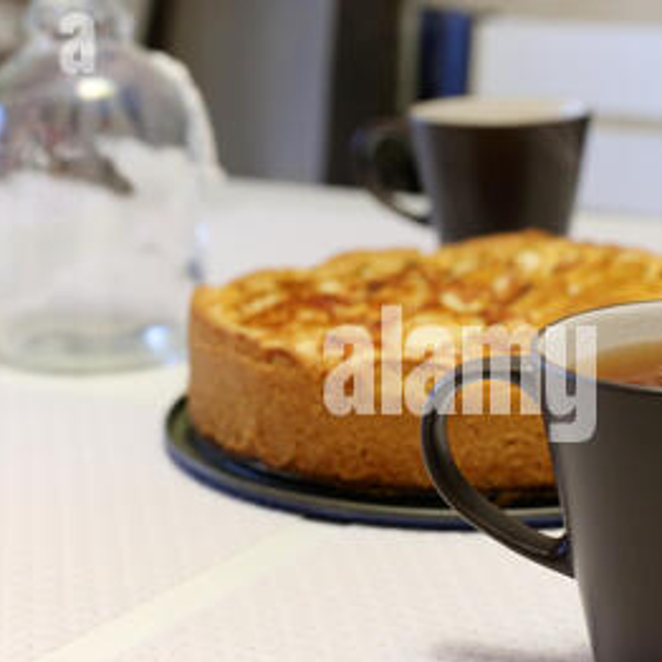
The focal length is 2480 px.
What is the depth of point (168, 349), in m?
1.131
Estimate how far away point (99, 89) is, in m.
1.143
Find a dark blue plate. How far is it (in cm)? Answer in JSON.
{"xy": [322, 493], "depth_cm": 92.8}
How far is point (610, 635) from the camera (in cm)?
75.1
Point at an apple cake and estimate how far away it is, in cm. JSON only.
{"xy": [440, 294], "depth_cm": 103.4}
